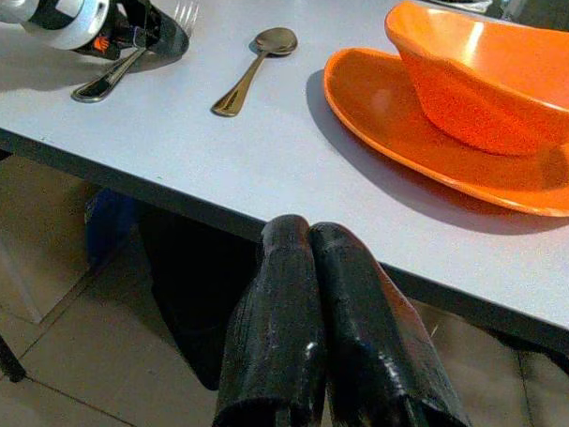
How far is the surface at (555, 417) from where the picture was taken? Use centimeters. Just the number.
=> 84.0
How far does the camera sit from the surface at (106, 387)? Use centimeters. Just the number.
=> 77.9
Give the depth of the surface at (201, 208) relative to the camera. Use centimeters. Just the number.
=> 19.5
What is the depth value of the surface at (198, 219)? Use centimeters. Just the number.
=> 19.9
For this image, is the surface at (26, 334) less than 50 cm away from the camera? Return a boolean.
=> False
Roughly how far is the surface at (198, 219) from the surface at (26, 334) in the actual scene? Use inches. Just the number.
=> 34.3
